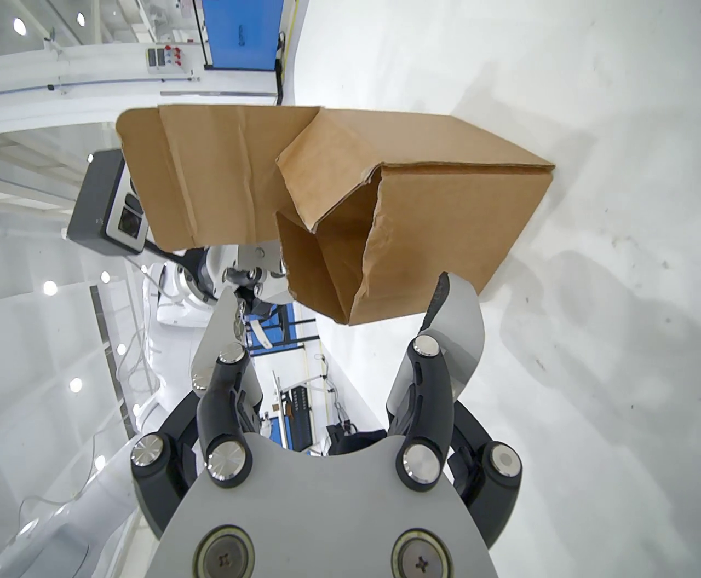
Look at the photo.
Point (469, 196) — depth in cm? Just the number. 9.5
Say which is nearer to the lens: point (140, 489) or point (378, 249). point (140, 489)
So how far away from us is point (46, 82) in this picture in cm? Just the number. 289.3
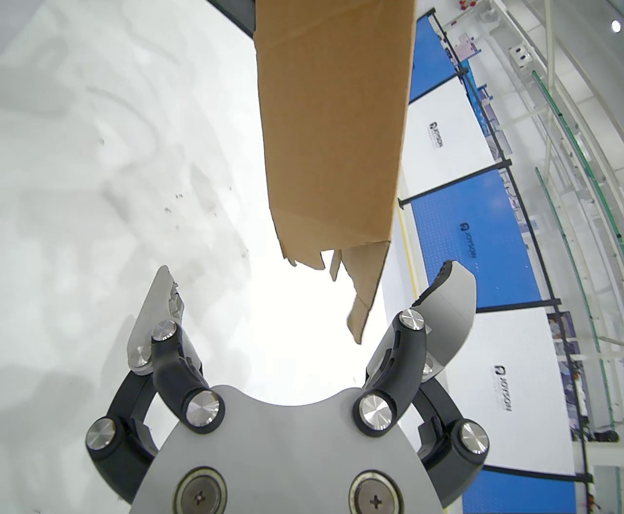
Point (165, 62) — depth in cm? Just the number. 26.0
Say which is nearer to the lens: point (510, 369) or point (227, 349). point (227, 349)
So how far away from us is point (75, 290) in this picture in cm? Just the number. 16.7
